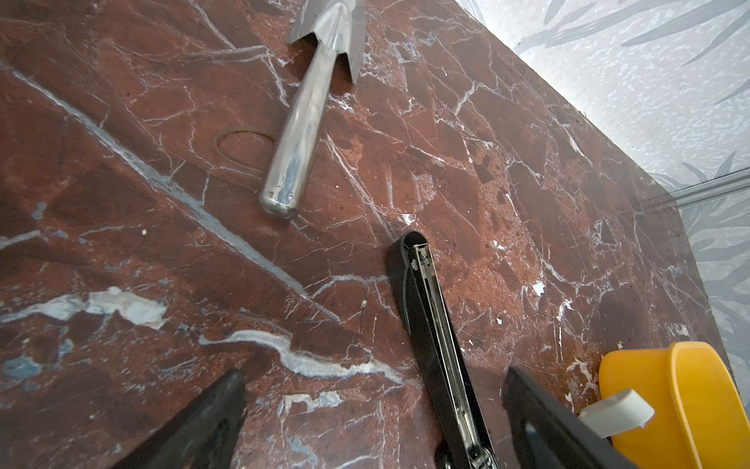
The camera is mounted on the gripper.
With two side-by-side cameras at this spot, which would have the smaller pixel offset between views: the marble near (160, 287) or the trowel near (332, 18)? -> the trowel
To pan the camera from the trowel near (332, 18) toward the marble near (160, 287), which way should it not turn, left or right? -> right
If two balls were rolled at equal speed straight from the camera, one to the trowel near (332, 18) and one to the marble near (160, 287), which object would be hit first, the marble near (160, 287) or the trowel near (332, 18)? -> the marble
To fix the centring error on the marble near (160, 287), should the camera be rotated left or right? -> left
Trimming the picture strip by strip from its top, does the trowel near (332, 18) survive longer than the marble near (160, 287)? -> no
